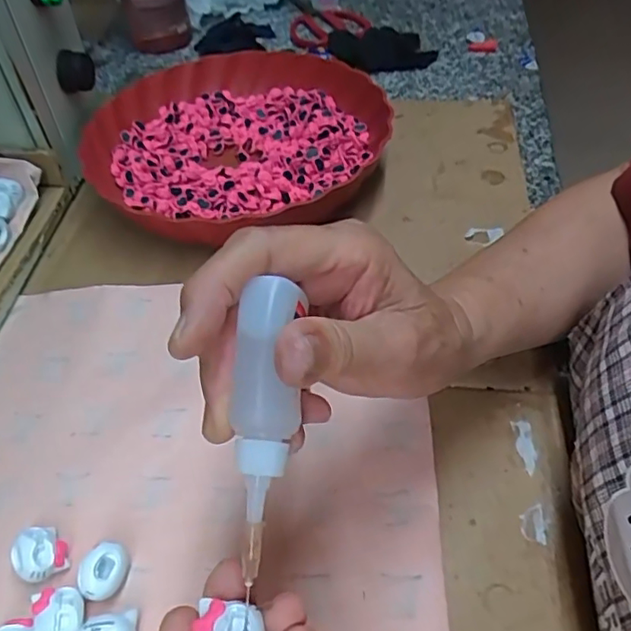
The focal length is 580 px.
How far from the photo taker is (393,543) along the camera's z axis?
286mm

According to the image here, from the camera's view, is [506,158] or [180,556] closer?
[180,556]

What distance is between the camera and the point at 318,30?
736 mm

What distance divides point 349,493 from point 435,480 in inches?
1.83

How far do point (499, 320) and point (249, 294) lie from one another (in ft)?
0.455

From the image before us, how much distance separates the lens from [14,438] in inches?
13.27

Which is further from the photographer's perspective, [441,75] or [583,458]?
[441,75]

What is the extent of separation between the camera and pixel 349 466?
1.029 feet

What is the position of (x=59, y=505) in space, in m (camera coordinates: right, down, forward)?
(-0.137, 0.102, 0.309)

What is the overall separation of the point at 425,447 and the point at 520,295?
98 mm

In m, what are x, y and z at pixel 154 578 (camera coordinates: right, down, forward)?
(-0.079, 0.129, 0.283)

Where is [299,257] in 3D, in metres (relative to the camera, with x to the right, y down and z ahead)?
(-0.005, -0.019, 0.189)

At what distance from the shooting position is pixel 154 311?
1.299ft

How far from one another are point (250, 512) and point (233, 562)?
2.3cm

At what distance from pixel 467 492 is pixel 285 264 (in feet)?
0.600

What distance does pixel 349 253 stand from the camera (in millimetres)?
197

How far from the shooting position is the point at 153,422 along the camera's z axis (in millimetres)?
338

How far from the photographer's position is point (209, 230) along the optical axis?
39.3cm

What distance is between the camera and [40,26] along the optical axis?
1.386 ft

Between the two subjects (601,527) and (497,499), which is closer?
(601,527)

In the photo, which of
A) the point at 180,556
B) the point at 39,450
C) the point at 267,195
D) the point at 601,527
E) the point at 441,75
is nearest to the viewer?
the point at 601,527

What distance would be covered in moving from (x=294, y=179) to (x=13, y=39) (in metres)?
0.215

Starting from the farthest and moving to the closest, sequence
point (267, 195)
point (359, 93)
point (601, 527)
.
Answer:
point (359, 93), point (267, 195), point (601, 527)
